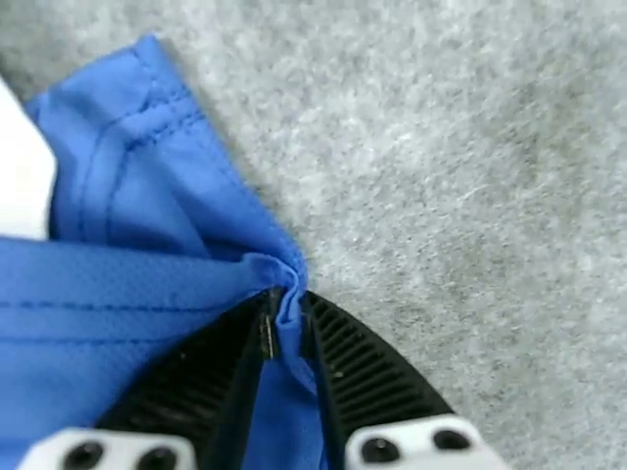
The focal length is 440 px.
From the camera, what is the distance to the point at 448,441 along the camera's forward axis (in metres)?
0.08

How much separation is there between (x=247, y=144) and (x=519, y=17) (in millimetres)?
75

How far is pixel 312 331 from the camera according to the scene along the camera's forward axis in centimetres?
11.3

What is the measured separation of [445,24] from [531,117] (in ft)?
0.11

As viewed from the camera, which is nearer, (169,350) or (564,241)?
(169,350)

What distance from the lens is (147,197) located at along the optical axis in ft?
0.36

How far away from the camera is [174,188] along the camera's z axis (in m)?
0.11

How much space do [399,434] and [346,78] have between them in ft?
0.27

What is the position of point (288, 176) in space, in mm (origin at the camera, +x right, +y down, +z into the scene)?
(-4, -14, 119)

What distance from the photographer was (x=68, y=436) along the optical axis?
7.4cm

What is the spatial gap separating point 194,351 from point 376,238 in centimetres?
5.9

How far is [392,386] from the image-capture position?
90mm

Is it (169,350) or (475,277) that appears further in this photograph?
(475,277)

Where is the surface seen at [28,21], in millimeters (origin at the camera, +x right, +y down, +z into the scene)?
(-62, -47, 100)

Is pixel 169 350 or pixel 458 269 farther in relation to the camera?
pixel 458 269

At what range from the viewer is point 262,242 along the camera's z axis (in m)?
0.12

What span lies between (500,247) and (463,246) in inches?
0.44

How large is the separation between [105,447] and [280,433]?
0.07 metres

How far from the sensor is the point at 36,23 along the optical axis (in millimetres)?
101

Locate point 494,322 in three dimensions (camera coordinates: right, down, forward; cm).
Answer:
(6.1, 3.0, 14.2)

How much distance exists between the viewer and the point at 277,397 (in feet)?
0.42
